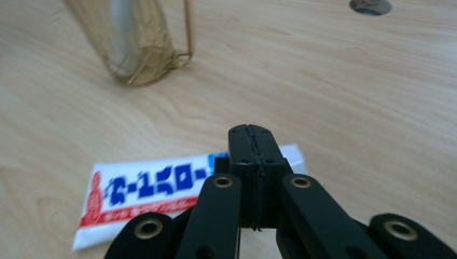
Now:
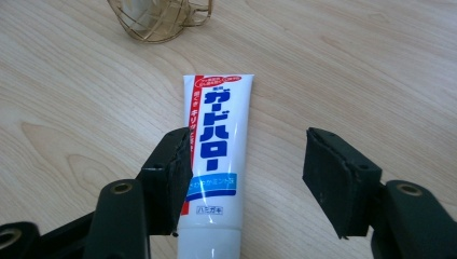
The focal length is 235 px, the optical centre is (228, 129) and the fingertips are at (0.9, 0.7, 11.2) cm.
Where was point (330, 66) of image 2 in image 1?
[312, 97]
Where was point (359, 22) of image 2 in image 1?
[338, 55]
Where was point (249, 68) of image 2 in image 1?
[230, 103]
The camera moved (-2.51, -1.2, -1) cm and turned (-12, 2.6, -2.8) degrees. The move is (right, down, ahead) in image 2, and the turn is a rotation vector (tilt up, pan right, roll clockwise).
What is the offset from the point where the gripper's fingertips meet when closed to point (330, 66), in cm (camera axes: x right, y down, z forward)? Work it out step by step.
Match in image 1: (312, 97)
Lens distortion: small
Without the rotation = (312, 97) rotated by (12, -2.6, 2.8) degrees = (307, 50)
Disparity in x = 307 - 330 = -23 px
Pixels from centre = 307 - 228 = 79 px
Depth = (focal length × move right - pixels from centre × move ahead) / disparity = (235 × (-2.51) - 79 × (-1)) / (-23) = (-589.85 - (-79)) / (-23) = -510.85 / (-23) = 22.2 cm
Right of the camera = (x - centre x) × depth / focal length = (330 - 228) × 22.2 / 235 = 9.6 cm
Down from the camera = (y - centre y) × depth / focal length = (66 - 129) × 22.2 / 235 = -6.0 cm
From the fingertips = (right, down, depth) - fingertips = (9.6, -6.0, 22.2) - (0.9, 0.7, 11.2) = (8.7, -6.7, 11.0) cm
Between the fingers? no
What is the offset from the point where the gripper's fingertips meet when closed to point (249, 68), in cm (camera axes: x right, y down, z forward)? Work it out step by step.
Match in image 1: (230, 103)
Lens distortion: small
Without the rotation = (230, 103) rotated by (12, -2.6, 2.8) degrees = (222, 51)
Disparity in x = 222 - 249 = -27 px
Pixels from centre = 222 - 228 = -6 px
Depth = (focal length × move right - pixels from centre × move ahead) / disparity = (235 × (-2.51) - (-6) × (-1)) / (-27) = (-589.85 - 6) / (-27) = -595.85 / (-27) = 22.1 cm
Right of the camera = (x - centre x) × depth / focal length = (249 - 228) × 22.1 / 235 = 2.0 cm
Down from the camera = (y - centre y) × depth / focal length = (68 - 129) × 22.1 / 235 = -5.7 cm
From the fingertips = (right, down, depth) - fingertips = (2.0, -5.7, 22.1) - (0.9, 0.7, 11.2) = (1.1, -6.4, 10.9) cm
Between the fingers? no
